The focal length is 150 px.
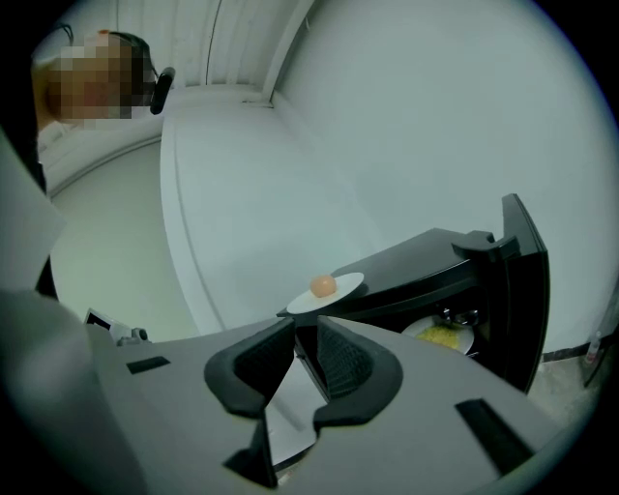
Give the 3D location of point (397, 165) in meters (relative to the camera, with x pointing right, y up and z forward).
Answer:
(0.447, 0.413, 0.620)

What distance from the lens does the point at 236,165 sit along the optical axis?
797 mm

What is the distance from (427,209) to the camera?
22.85 inches

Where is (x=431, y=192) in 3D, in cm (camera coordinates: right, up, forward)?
(56.9, 25.1, 53.6)

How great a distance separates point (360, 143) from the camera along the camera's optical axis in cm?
71.9

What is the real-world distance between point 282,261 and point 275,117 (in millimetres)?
1364

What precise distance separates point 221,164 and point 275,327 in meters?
1.02

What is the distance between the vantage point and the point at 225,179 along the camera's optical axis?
745 millimetres

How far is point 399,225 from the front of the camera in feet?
2.35

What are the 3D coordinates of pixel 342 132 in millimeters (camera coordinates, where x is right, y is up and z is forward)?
(213, 720, 770)

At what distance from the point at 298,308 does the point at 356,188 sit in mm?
824

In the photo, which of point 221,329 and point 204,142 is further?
point 204,142

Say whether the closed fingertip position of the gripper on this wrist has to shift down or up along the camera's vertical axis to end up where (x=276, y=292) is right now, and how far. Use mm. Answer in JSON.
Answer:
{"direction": "down", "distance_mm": 171}

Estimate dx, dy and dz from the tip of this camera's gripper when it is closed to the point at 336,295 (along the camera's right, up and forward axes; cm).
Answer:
(5.2, -2.7, 12.7)

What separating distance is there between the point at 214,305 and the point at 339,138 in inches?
45.83

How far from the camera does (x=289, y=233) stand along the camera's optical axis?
816 millimetres

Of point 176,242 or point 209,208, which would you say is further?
point 209,208

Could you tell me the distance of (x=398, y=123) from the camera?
51.5cm

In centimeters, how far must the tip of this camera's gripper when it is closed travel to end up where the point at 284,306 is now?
63.7

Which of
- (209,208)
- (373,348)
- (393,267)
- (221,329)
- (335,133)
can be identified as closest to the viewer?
(373,348)

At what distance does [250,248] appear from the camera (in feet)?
2.31

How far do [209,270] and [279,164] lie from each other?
804 millimetres

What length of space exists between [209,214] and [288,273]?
517mm

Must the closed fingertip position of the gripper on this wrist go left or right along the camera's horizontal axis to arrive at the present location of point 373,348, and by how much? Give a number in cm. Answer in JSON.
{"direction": "right", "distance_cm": 3.9}

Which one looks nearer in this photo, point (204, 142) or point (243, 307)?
point (243, 307)

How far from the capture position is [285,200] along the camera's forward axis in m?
0.87

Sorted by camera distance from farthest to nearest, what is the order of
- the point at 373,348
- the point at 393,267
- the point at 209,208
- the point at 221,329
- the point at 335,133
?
the point at 335,133 → the point at 209,208 → the point at 221,329 → the point at 393,267 → the point at 373,348
